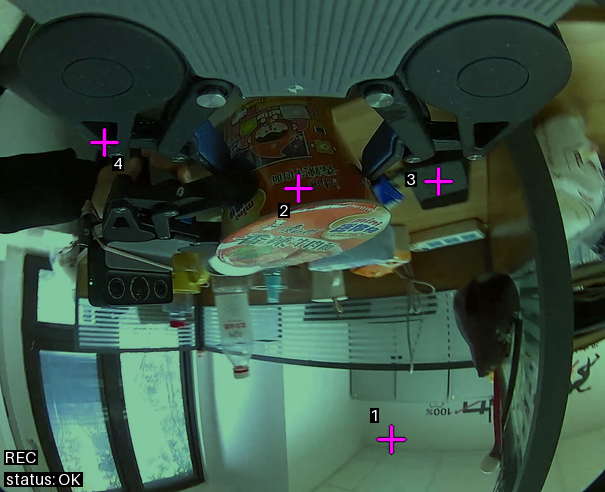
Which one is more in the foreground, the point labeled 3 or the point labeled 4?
the point labeled 4
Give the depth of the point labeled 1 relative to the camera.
91.6 in
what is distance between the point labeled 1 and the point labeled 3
119.8 in
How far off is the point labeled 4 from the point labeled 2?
3.2 in
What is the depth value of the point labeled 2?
4.9 in
